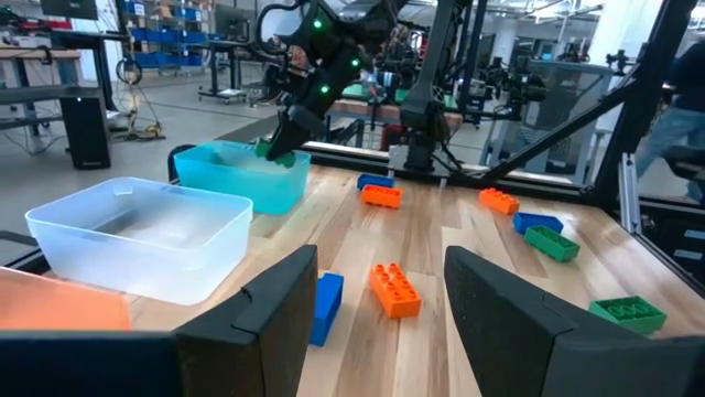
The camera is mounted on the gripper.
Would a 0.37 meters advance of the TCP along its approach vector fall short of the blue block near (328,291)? No
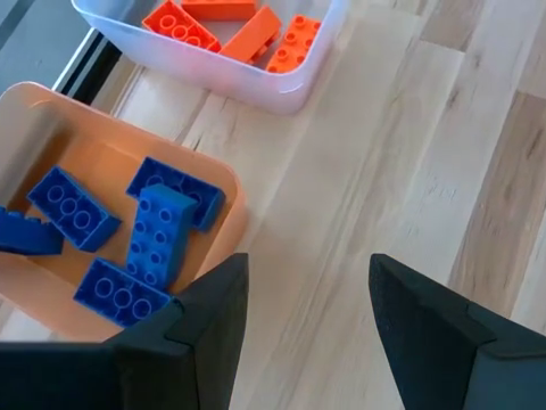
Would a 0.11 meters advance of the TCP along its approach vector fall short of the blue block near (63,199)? Yes
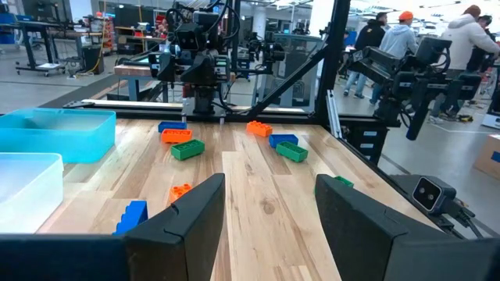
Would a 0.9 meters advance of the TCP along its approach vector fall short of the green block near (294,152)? No
